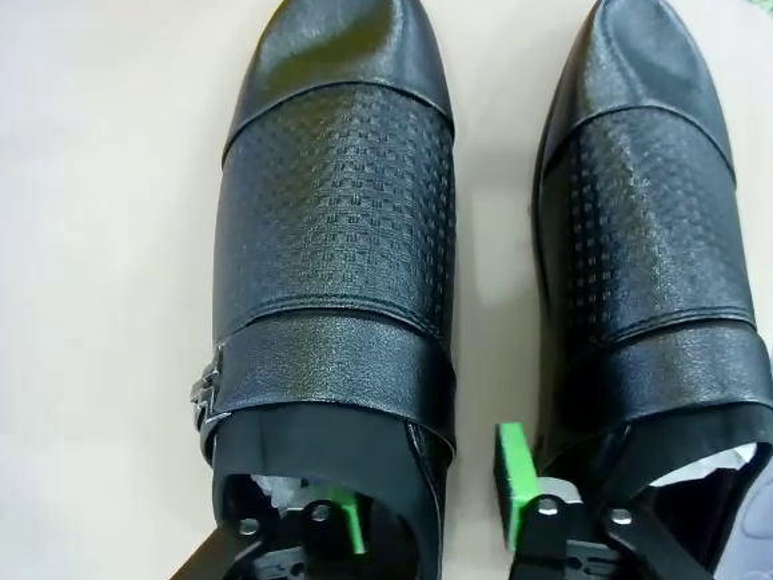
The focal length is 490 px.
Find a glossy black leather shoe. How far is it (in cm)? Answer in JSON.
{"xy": [330, 382], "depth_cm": 10.9}
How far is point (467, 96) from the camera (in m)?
0.181
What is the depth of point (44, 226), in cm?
18.3
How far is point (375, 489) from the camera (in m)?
0.100
